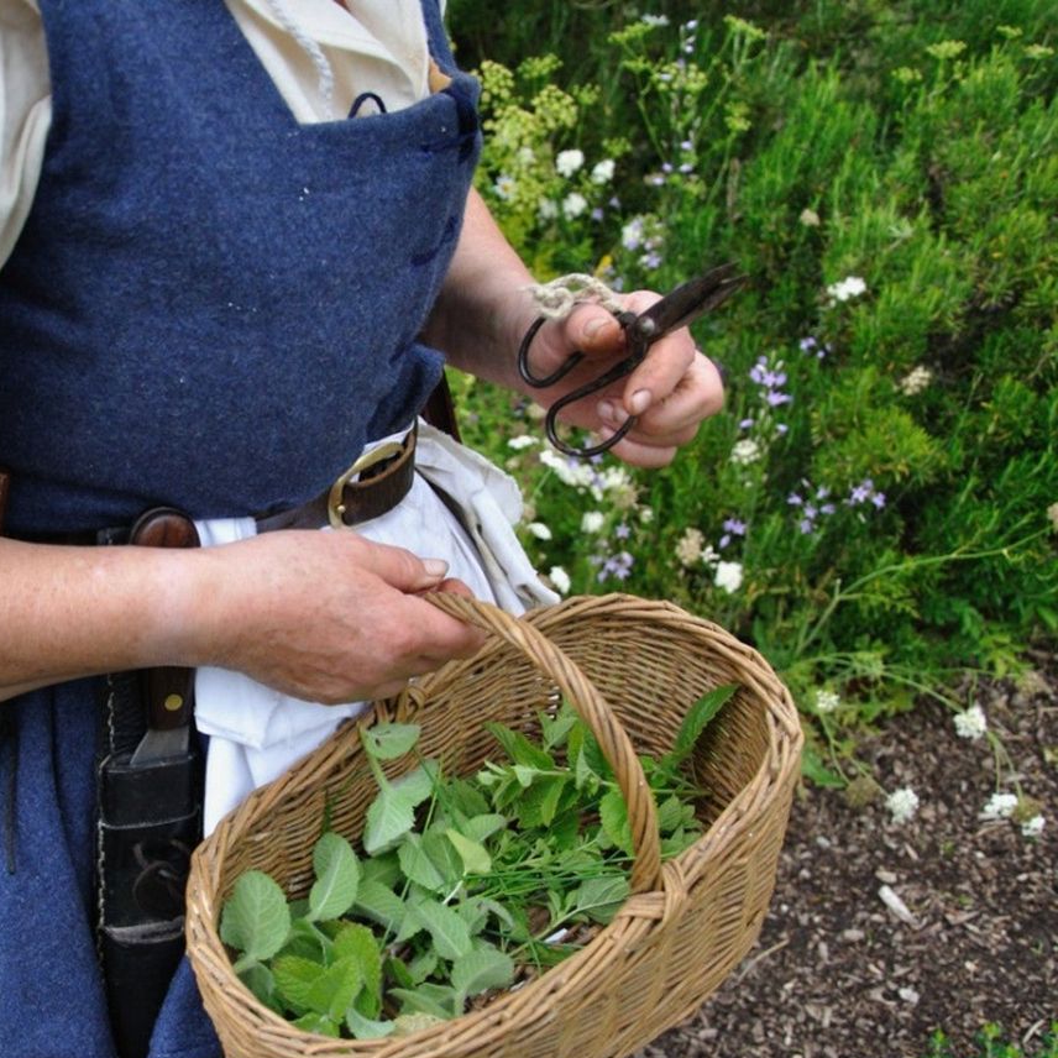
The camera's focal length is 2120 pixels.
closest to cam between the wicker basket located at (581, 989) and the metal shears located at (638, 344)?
The wicker basket.
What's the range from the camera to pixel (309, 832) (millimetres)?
1084 millimetres.
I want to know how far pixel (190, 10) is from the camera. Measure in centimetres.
91.7 centimetres.
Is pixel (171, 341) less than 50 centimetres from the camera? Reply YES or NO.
NO.
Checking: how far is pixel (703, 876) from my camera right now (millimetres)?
979 millimetres.
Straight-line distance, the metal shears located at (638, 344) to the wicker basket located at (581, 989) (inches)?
14.8 inches.
